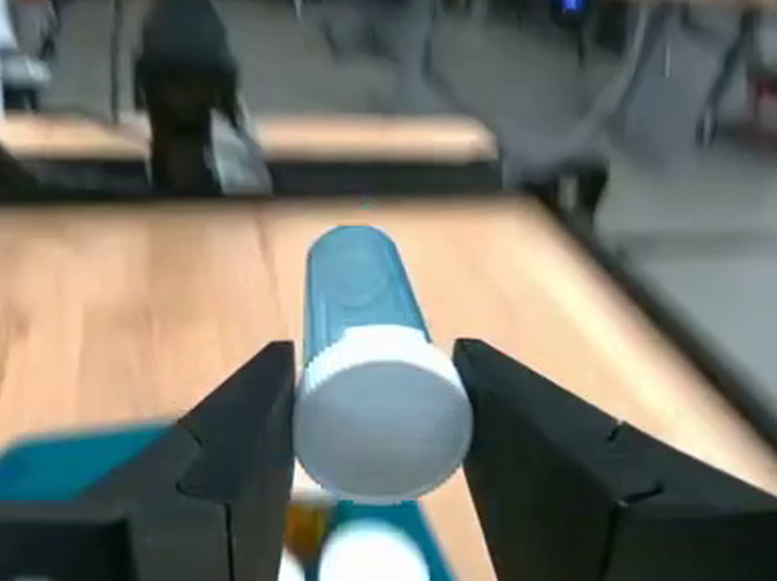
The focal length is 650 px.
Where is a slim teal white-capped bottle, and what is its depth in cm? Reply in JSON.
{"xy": [382, 404], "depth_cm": 8.9}
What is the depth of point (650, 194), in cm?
266.6
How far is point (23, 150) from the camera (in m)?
0.619
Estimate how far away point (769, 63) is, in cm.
312.2
